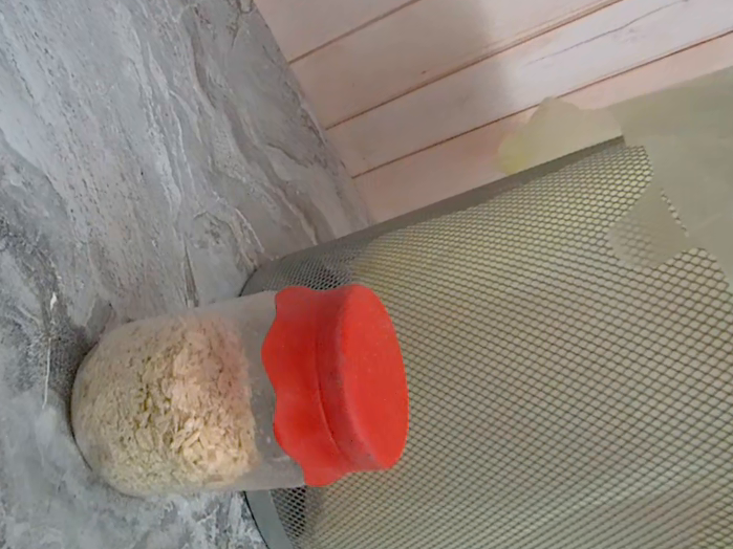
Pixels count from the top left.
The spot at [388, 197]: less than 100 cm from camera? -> Yes
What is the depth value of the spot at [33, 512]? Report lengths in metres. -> Roughly 0.251 m
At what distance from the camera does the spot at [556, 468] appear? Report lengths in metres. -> Roughly 0.349 m
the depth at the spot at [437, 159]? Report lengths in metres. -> Roughly 0.743 m
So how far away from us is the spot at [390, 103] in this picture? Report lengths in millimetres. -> Roughly 696 mm
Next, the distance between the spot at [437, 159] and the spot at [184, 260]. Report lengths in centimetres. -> Roughly 40.6 cm
